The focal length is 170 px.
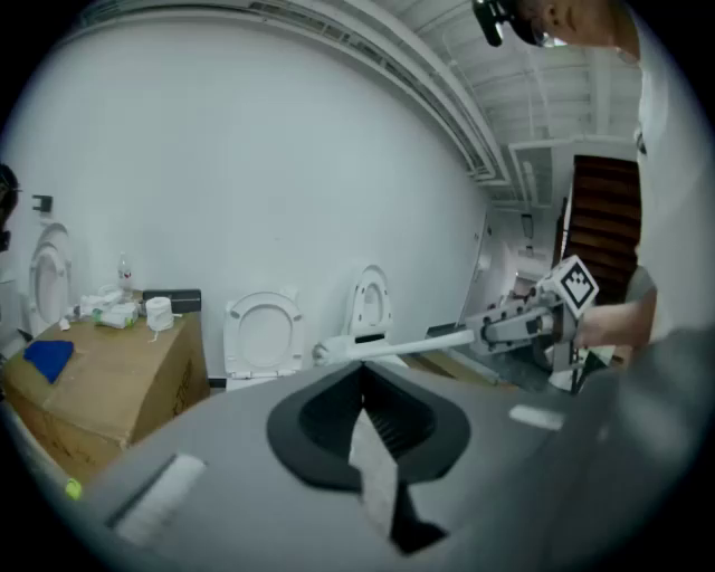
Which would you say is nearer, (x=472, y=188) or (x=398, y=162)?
(x=398, y=162)

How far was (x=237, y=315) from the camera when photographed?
1.996 feet

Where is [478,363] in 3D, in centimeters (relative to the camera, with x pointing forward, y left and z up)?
(145.6, -127.3, -87.5)

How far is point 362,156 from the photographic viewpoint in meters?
1.07

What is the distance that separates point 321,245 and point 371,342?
76.5 cm

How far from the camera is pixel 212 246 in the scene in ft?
2.38

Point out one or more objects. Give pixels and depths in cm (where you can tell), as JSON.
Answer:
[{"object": "toilet", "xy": [261, 335], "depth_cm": 68.5}, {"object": "brush", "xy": [415, 345]}]

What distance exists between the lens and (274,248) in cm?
91.4

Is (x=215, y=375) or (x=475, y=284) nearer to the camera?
(x=215, y=375)

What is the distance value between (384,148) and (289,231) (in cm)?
102.9

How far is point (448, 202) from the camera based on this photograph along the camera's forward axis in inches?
69.50

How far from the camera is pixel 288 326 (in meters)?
0.75

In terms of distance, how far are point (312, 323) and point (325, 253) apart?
50.3 centimetres

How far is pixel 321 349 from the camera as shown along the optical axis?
0.28 meters

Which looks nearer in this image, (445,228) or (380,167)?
(380,167)

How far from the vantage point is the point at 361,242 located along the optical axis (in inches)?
48.39

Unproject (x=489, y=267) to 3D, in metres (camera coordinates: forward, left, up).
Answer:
(3.021, -2.772, 0.291)

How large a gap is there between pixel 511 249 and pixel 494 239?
4.946 feet
